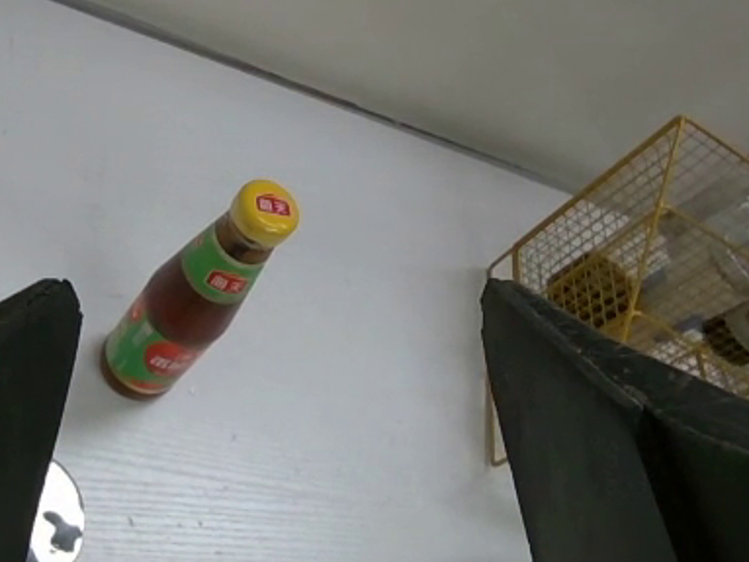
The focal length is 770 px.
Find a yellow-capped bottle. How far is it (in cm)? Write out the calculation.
Position in the image: (190, 312)
Opposite edges: (167, 262), (235, 314)
Span in the image = sqrt((235 - 167)^2 + (314 - 262)^2) = 86 px
Actual span: about 4.7 cm
Depth = focal length * actual span / span in the image = 770 * 4.7 / 86 = 42.1 cm
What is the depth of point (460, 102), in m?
0.83
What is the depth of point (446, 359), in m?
0.65
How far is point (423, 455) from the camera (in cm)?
58.1
